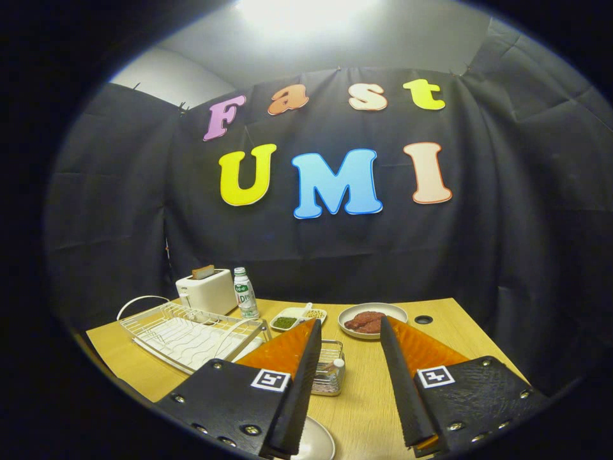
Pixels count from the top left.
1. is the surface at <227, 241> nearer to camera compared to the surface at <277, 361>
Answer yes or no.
no
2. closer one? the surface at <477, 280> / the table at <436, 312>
the table at <436, 312>
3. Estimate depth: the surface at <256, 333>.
416 millimetres
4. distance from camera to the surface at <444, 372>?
50 millimetres
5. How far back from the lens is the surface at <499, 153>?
527 millimetres
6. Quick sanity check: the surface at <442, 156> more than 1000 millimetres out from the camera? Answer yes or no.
no
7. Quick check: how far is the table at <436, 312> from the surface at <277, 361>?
648 millimetres
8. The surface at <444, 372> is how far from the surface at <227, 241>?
984 millimetres
